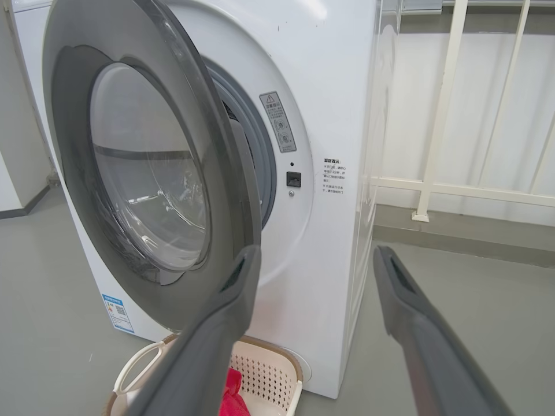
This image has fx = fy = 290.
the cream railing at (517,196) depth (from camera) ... 1081 mm
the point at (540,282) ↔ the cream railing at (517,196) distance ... 365 mm
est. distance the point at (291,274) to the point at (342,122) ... 258 mm
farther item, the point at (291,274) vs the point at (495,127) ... the point at (495,127)
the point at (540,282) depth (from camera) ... 910 mm
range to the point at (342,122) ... 363 mm
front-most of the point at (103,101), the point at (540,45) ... the point at (103,101)
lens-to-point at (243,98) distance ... 427 mm
